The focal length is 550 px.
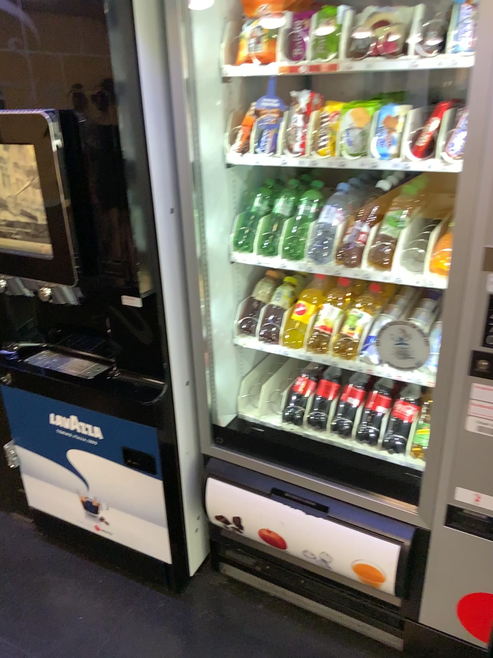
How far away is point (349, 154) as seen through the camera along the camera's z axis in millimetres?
1315

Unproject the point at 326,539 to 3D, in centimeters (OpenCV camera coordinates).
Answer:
(22, 59, 148)

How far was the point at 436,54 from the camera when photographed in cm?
117

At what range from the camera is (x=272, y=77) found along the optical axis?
1584 millimetres

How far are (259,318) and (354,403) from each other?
40 centimetres

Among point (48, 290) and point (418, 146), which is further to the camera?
point (48, 290)

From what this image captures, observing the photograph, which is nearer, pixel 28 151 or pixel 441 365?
pixel 441 365

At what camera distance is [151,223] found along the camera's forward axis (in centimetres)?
138

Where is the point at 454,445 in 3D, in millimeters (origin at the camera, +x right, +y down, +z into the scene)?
(483, 284, 1263)

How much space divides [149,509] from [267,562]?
43cm

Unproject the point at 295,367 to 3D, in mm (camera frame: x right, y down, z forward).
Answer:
(176, 161, 1925)

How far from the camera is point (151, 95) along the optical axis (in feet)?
4.17

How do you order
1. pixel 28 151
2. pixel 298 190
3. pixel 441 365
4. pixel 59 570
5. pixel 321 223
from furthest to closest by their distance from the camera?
pixel 59 570
pixel 298 190
pixel 321 223
pixel 28 151
pixel 441 365

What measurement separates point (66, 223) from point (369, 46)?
0.83m

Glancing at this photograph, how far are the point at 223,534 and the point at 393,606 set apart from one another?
548 millimetres

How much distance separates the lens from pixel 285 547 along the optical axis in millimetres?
1585

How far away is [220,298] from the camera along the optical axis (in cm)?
163

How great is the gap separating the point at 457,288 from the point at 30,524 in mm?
1840

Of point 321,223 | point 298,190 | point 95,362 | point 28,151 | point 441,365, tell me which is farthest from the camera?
point 95,362

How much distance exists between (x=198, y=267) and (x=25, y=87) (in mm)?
605

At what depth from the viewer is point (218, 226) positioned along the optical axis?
5.07 ft

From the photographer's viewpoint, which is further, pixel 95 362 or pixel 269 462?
pixel 95 362

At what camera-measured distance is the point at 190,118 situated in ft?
4.38
